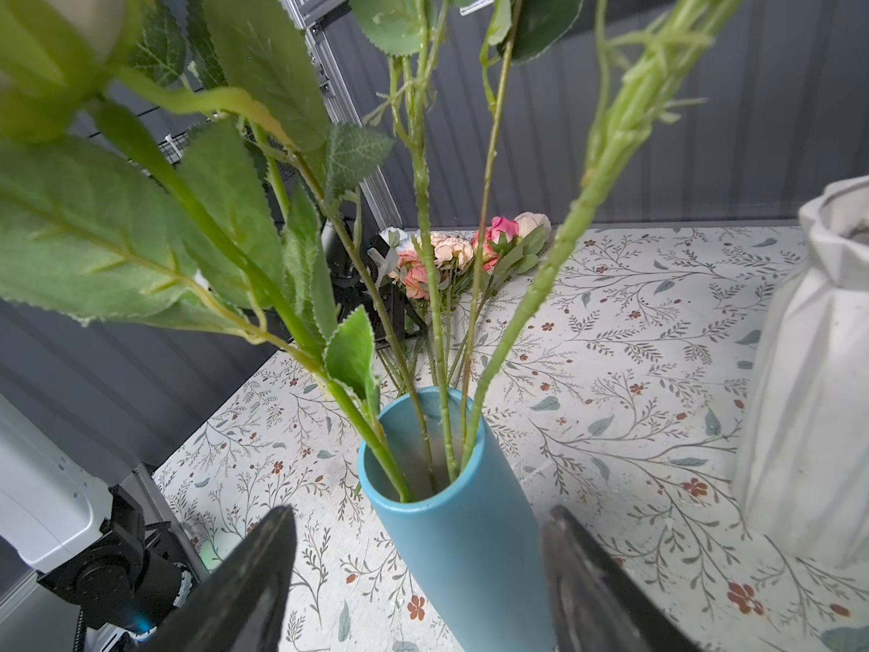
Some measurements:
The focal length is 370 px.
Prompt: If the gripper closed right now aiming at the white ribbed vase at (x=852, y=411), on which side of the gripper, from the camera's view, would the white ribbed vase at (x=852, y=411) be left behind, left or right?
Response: right

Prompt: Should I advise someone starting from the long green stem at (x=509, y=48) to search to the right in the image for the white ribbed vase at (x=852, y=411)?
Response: yes

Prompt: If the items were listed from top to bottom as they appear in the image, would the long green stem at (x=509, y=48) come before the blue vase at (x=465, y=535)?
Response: yes

